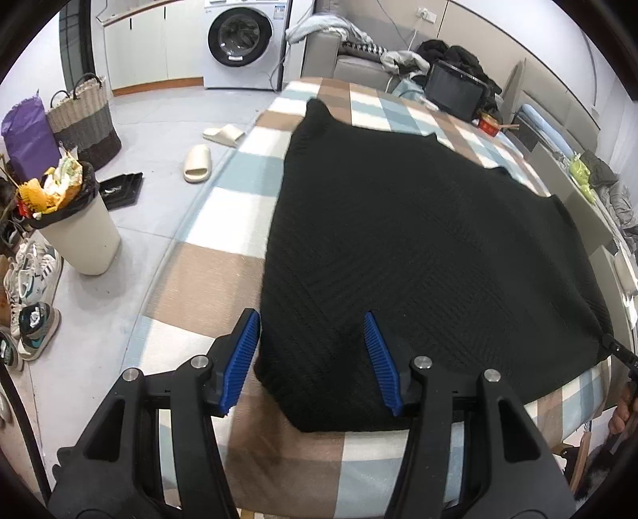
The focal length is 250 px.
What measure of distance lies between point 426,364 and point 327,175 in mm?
187

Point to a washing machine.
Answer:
(243, 44)

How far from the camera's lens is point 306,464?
11.5 centimetres

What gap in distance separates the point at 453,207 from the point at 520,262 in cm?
11.4

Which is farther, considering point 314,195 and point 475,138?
point 475,138

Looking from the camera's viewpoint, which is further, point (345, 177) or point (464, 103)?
point (464, 103)

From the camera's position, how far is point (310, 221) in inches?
7.25

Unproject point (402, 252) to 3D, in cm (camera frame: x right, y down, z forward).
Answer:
(7.2, -0.1, 18.8)

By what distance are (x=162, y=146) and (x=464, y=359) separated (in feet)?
5.20

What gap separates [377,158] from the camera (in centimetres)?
25.8

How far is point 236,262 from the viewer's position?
198 millimetres

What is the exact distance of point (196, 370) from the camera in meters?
0.07

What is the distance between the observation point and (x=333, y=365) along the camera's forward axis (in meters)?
0.13

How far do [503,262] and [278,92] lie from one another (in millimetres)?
2093

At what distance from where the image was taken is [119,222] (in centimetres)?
82.3

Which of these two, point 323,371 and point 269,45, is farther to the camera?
point 269,45

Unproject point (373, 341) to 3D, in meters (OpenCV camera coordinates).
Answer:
(0.027, 0.038, 0.100)

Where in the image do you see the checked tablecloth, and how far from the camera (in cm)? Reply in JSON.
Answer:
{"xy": [207, 288], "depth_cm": 18.1}

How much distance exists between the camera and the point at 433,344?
14.6cm
